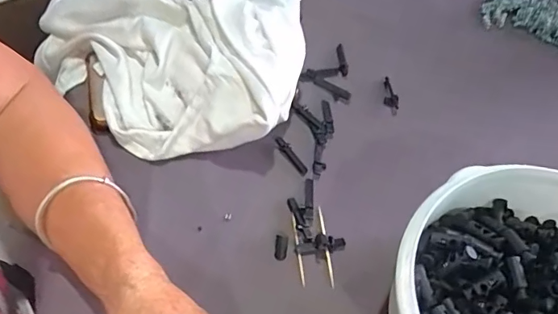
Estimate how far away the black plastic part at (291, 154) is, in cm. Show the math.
Endpoints: (276, 137), (305, 175)
True size ≈ 3.7 cm
Size in pixels = sqrt((305 - 276)^2 + (175 - 137)^2) = 48 px
Focal length ≈ 480 px
Depth = focal length * true size / size in pixels = 480 * 3.7 / 48 = 37.0 cm
